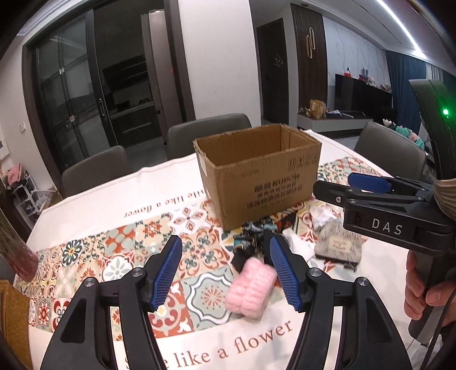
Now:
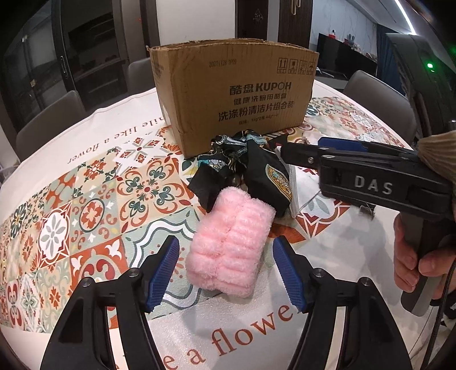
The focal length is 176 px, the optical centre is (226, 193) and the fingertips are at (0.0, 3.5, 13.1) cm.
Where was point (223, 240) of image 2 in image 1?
[246, 287]
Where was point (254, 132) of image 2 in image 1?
[269, 219]
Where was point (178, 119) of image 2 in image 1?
[221, 209]
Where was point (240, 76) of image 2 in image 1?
[261, 179]
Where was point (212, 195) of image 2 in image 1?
[242, 263]
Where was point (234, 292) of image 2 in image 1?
[249, 314]
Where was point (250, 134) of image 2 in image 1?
[266, 224]
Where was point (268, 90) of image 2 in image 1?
[281, 184]
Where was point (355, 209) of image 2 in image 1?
[340, 266]
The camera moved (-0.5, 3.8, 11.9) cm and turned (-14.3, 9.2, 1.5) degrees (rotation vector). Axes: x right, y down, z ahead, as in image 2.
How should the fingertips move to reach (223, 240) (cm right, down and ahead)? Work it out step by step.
In image 1: (246, 287)
Lens distortion: too large to triangulate
Depth ≈ 12.4 cm
Right of the camera = (x - centre x) · depth / focal length = (223 - 226) · 12.4 / 176 = -0.2 cm
Down from the camera = (y - centre y) · depth / focal length = (240 - 193) · 12.4 / 176 = 3.3 cm
From the fingertips = (right, down, depth) - fingertips = (-0.2, 3.3, 12.4) - (0.0, 3.5, 13.1) = (-0.2, -0.2, -0.7) cm
Would closing now pinch that exact spot? yes
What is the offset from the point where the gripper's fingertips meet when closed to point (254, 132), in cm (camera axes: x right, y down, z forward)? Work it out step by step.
In image 1: (269, 219)
Lens distortion: too large to triangulate
Depth ≈ 17.9 cm
Right of the camera ≈ 3.0 cm
Down from the camera ≈ -6.6 cm
From the fingertips = (right, down, depth) - fingertips = (3.0, -6.6, 17.9) - (0.0, 3.5, 13.1) = (3.0, -10.1, 4.8) cm
Would closing now pinch that exact spot? no
